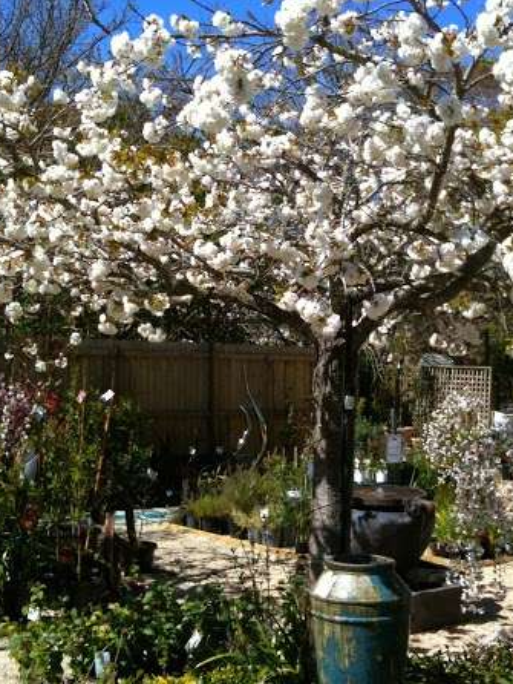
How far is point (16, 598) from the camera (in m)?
6.703
